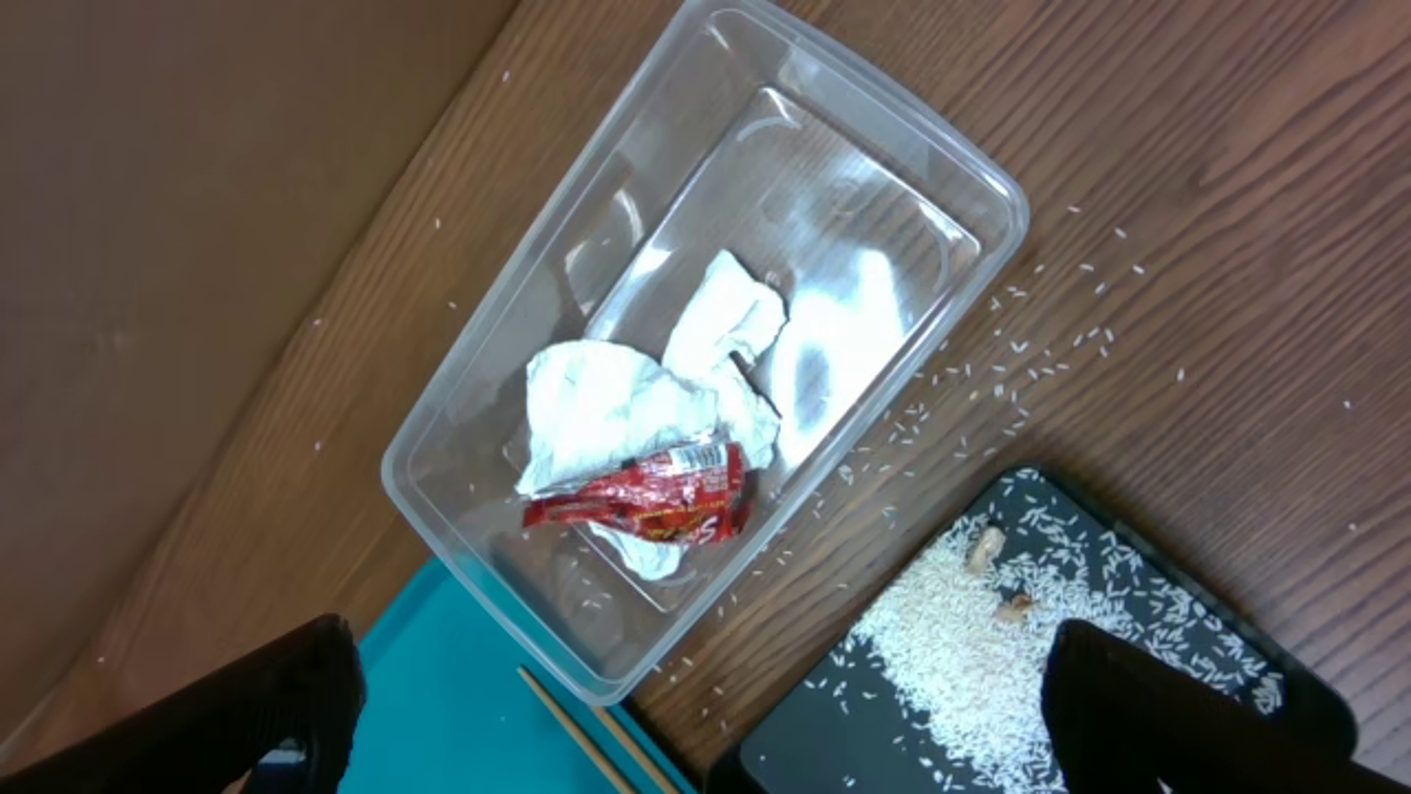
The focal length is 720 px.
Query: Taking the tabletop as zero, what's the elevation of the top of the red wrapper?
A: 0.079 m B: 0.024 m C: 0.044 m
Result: C
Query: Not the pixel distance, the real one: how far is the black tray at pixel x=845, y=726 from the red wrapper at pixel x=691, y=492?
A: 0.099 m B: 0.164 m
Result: B
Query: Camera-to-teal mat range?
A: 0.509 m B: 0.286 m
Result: A
